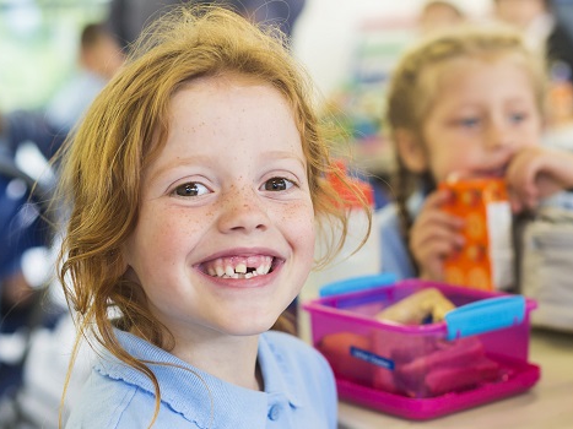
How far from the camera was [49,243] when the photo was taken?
5.26 feet

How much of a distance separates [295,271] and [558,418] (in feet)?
1.11

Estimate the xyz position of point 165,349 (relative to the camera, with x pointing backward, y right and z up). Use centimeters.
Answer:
(-96, -12, -13)

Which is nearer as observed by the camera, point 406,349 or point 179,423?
point 179,423

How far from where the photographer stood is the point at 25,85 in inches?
223

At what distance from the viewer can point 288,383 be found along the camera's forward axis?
3.43ft

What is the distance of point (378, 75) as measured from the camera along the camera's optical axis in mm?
6035

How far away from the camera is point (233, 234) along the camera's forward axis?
0.89 metres

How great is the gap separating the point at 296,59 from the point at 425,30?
3.68 metres

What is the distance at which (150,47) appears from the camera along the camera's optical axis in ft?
3.35

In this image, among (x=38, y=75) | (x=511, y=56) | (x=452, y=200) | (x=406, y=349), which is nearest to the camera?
(x=406, y=349)

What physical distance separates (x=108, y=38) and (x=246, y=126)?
11.7ft

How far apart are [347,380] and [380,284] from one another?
160 millimetres

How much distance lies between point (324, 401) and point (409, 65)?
862mm

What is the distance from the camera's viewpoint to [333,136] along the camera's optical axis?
1.12 meters

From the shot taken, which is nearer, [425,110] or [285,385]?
[285,385]

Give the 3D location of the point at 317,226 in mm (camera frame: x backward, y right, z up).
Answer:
(-1143, 36, -14)

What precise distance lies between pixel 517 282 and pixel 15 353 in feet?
4.51

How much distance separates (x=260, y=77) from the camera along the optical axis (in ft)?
3.19

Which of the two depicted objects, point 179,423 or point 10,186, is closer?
point 179,423

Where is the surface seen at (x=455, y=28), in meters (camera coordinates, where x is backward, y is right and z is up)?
(-1.79, 0.31, 0.34)

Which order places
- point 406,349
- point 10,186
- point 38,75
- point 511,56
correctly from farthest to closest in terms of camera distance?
point 38,75 > point 10,186 > point 511,56 > point 406,349

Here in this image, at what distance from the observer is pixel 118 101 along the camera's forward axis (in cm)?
95
